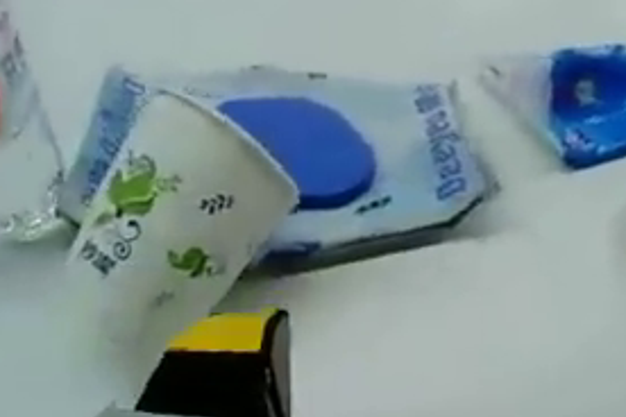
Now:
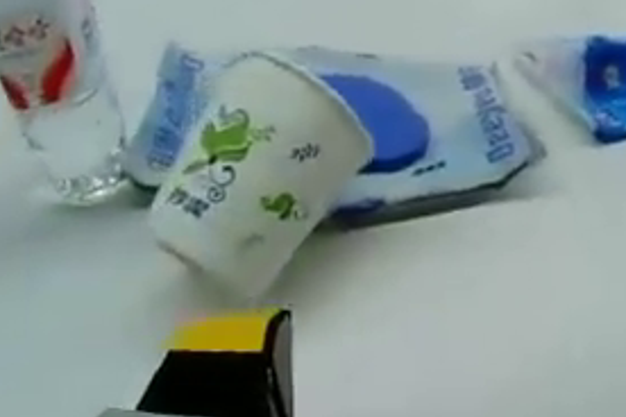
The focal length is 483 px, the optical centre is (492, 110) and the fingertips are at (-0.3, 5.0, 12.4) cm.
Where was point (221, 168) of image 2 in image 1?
[126, 222]
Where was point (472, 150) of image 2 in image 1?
[421, 184]
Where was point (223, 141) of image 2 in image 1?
[129, 192]
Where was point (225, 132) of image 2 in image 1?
[131, 182]
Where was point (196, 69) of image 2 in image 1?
[137, 93]
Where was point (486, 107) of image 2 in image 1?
[439, 134]
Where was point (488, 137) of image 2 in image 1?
[439, 169]
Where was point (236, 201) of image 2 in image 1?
[142, 257]
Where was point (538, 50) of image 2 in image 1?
[503, 65]
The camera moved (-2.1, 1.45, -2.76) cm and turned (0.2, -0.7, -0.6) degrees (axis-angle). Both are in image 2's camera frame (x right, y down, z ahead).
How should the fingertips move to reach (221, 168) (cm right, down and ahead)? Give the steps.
Same point in image 1: (126, 222)
Lens distortion: too large to triangulate
Depth by eye ~ 14.7 cm
Right of the camera ~ -9.4 cm
Down from the camera ~ 2.0 cm
Offset = (right, down, depth) - fingertips = (-9.4, 2.0, 14.7) - (-0.3, 5.0, 12.4) = (-9.1, -3.0, 2.3) cm
Between the fingers? no
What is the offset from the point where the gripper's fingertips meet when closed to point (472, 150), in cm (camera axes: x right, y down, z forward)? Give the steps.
Same point in image 1: (421, 184)
Lens distortion: small
Without the rotation = (421, 184) rotated by (-0.2, 0.7, 0.6) degrees = (426, 185)
Shift in x = 426 - 472 = -46 px
Pixels from centre = 426 - 492 = -66 px
Depth = (focal length * move right - pixels from centre * move ahead) / shift = (483 * (-2.1) - (-66) * (-2.76)) / (-46) = (-1014.3 - 182.16) / (-46) = -1196.46 / (-46) = 26.0 cm
Right of the camera = (x - centre x) * depth / focal length = (472 - 492) * 26.0 / 483 = -1.1 cm
Down from the camera = (y - centre y) * depth / focal length = (150 - 110) * 26.0 / 483 = 2.2 cm
Offset = (right, down, depth) - fingertips = (-1.1, 2.2, 26.0) - (-0.3, 5.0, 12.4) = (-0.8, -2.8, 13.6) cm
Between the fingers? no
